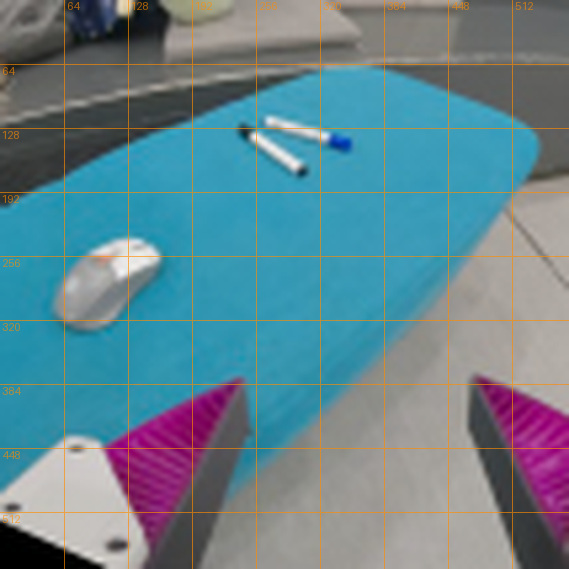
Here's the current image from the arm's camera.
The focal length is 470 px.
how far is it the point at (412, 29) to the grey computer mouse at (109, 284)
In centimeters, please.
about 104.5 cm
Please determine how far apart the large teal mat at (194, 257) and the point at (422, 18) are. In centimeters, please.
about 108.0 cm
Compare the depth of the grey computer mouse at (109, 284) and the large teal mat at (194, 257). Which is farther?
the large teal mat
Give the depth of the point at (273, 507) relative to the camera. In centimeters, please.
about 70.7 cm
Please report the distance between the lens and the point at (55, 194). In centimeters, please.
about 58.8 cm
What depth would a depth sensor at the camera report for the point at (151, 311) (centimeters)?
about 43.9 cm
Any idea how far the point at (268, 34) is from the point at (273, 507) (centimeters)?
about 94.3 cm
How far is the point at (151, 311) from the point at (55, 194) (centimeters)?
about 28.4 cm
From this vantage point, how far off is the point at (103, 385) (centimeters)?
about 38.0 cm
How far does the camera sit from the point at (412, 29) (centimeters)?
about 105.8 cm
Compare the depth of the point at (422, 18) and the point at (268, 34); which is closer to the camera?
the point at (268, 34)
